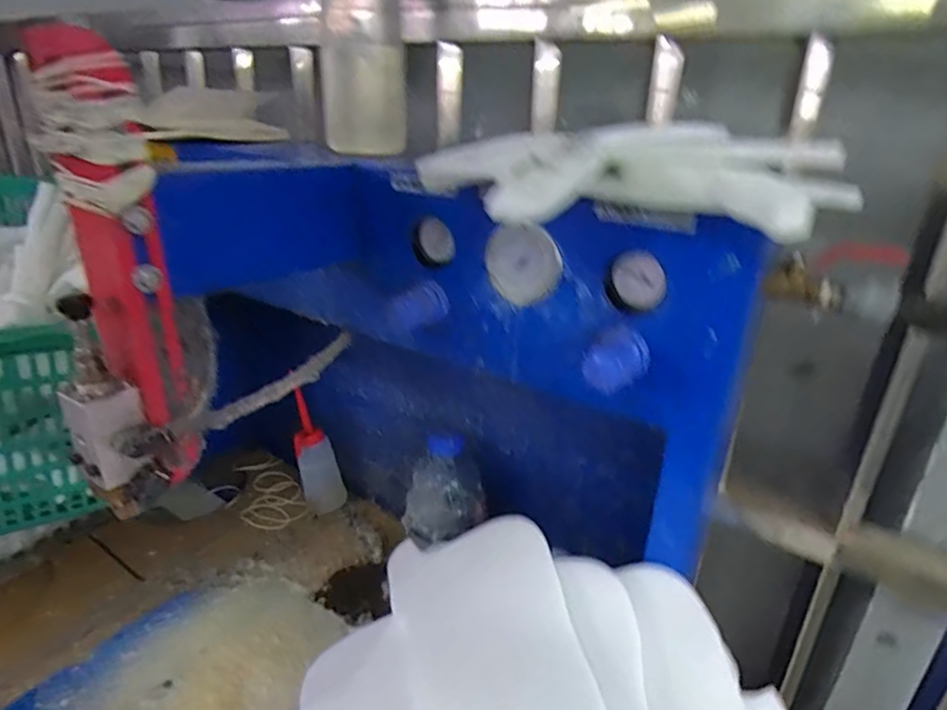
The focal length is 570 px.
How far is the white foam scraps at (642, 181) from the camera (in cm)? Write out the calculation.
Endpoints: (415, 161), (860, 195)
Actual size: about 25.9 cm
Size in the image = sqrt((860 - 415)^2 + (195 - 161)^2) = 446 px
Depth = focal length * actual size / size in the image = 570 * 25.9 / 446 = 33.1 cm
